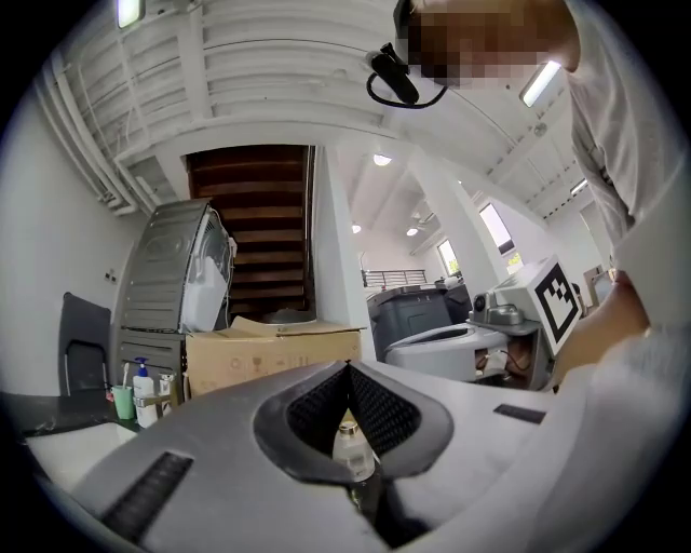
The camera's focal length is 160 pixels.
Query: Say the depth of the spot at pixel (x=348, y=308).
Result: Depth: 73.7 cm.
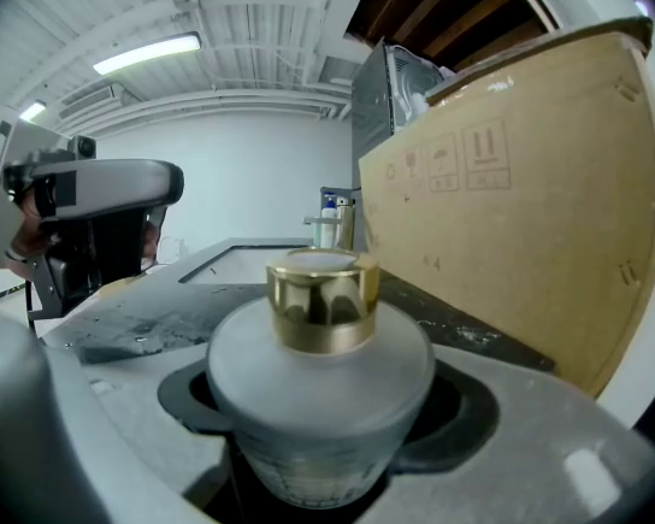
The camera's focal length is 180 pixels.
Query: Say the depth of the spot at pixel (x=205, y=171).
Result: Depth: 205.8 cm.
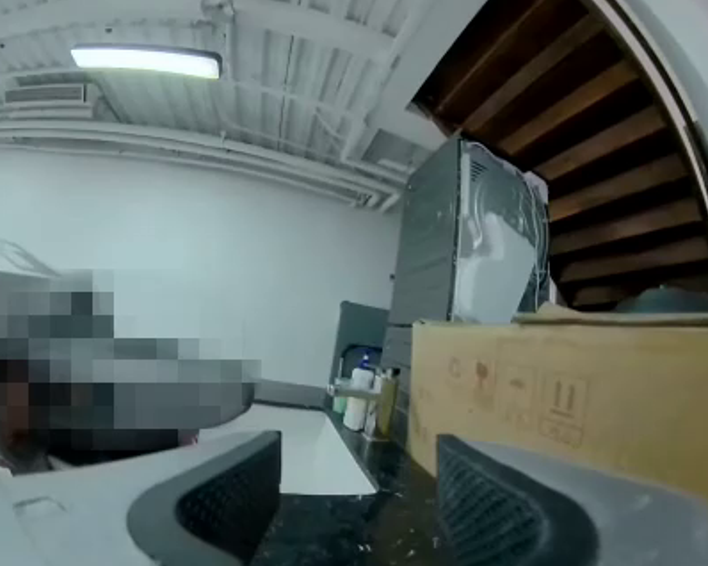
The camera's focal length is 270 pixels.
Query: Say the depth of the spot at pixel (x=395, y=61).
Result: Depth: 137.7 cm.
